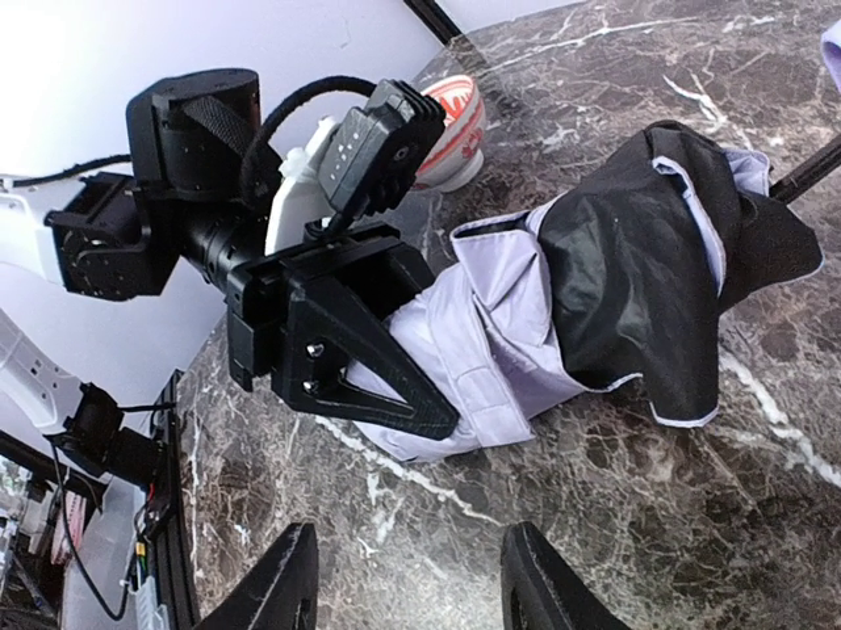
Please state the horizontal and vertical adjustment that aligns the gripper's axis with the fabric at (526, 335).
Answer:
right 3.3cm / up 2.8cm
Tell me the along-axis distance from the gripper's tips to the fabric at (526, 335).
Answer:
4.9cm
